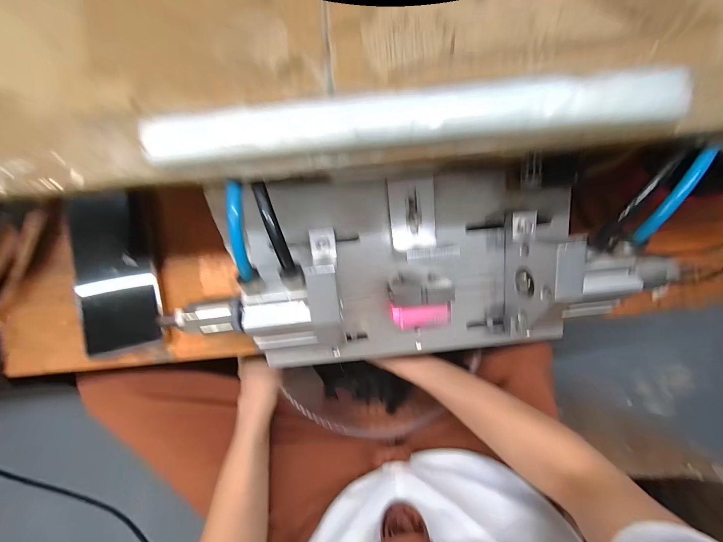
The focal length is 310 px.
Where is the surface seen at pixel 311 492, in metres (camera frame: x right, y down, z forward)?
(-0.061, 0.269, 0.371)

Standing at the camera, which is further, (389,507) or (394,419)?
(394,419)

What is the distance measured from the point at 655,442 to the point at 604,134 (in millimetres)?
708

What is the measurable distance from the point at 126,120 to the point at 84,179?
4.2 centimetres

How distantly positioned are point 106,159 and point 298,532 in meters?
0.417

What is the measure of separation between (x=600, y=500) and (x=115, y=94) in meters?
0.466

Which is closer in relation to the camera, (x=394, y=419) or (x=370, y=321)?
(x=370, y=321)

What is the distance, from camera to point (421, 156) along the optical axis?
175mm

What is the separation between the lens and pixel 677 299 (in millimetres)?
306

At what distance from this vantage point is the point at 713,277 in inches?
12.32

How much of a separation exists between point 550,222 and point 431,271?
111 mm

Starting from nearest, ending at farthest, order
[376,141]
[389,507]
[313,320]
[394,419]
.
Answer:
[376,141], [313,320], [389,507], [394,419]

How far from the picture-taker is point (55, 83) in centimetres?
17.9

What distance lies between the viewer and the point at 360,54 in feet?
0.590

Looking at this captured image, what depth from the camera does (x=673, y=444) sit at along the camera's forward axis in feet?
1.839

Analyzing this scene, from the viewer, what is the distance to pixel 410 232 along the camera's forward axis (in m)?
0.255

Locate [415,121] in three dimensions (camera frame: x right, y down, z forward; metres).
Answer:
(0.029, -0.079, 0.161)

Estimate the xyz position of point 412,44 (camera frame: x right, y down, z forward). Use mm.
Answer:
(30, -133, 180)

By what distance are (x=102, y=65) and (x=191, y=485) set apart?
0.440 meters

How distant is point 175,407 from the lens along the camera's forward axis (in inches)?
15.31

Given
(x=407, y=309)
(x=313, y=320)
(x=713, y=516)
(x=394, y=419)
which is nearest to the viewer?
(x=313, y=320)

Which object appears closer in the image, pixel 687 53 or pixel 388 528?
pixel 687 53

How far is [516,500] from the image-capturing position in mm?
337
